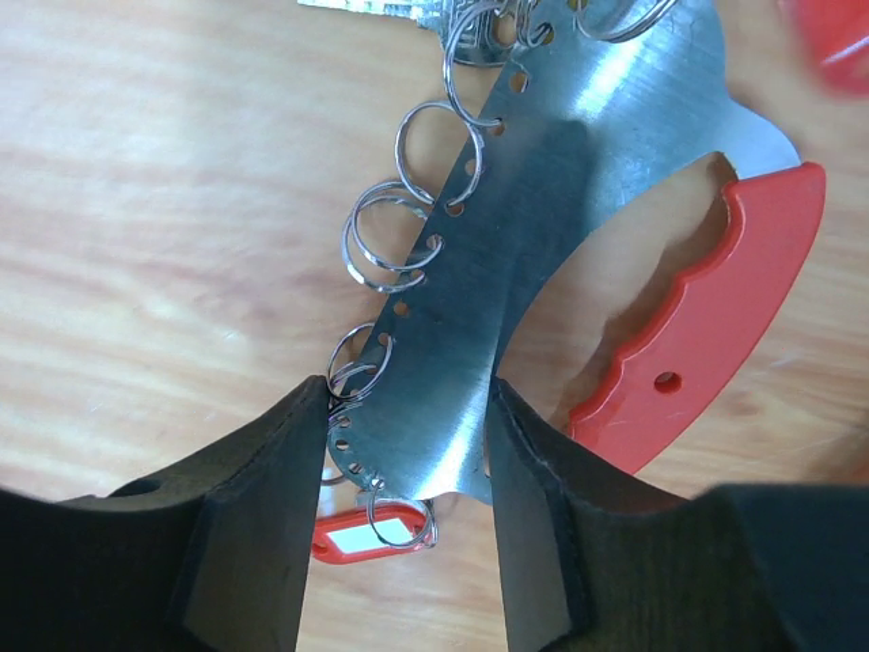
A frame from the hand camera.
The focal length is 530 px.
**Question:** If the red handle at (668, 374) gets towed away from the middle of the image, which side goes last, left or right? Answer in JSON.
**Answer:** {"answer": "left"}

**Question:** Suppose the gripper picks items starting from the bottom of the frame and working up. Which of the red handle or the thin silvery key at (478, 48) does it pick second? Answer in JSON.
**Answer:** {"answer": "the thin silvery key"}

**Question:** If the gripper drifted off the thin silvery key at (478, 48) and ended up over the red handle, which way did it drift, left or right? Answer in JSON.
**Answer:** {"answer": "right"}

